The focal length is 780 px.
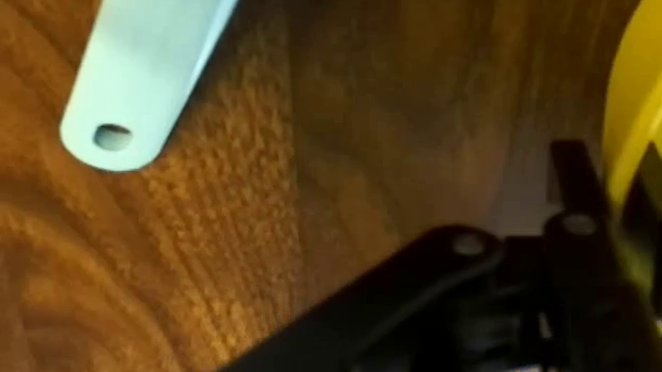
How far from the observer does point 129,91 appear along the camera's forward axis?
17.9 centimetres

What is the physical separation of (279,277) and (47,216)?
6.2cm

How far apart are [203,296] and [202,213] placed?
0.030 m

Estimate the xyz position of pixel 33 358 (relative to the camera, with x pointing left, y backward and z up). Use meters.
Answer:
(0.081, -0.240, -0.047)

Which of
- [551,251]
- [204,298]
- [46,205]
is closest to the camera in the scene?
[551,251]

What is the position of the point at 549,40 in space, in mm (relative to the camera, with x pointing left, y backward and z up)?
(-55, -192, 37)

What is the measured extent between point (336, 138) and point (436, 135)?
0.027m

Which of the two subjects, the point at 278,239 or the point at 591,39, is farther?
the point at 278,239

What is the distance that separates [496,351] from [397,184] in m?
0.097

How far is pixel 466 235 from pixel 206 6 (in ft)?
0.243

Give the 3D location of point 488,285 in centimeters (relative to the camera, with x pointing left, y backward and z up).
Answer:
(-2.3, -11.5, -1.5)

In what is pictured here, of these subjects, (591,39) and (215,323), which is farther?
(215,323)

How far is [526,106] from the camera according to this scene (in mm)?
204

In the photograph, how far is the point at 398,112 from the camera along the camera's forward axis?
7.94 inches

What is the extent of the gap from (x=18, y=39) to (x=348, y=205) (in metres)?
0.089

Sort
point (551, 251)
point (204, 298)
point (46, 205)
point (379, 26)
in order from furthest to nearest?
point (204, 298) → point (46, 205) → point (379, 26) → point (551, 251)

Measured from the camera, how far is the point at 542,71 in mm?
198

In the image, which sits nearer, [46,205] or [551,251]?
[551,251]

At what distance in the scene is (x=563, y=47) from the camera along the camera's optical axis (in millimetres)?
194

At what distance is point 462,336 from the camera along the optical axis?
0.393 ft

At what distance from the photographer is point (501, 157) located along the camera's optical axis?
21.3cm

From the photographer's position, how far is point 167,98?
182 mm

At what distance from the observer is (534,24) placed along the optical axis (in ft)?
0.620
